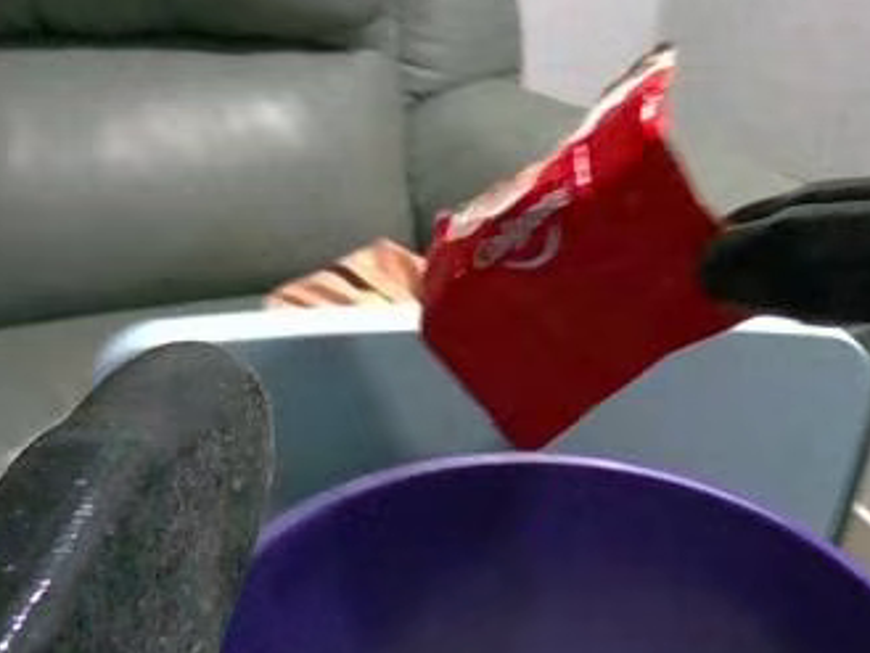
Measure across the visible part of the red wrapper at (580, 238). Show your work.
Real size ≈ 6.9 cm
Endpoints: (526, 169), (669, 353)
Size in the image = √((669 − 526)² + (353 − 169)²) = 233 px
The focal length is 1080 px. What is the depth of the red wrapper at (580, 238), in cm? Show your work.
Depth = focal length × real size / size in the image = 1080 × 6.9 / 233 = 32.0 cm
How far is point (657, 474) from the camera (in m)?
0.476
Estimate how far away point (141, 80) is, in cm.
95.6
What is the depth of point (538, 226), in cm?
30.7
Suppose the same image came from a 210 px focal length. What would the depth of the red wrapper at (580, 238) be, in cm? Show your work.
Depth = focal length × real size / size in the image = 210 × 6.9 / 233 = 6.2 cm
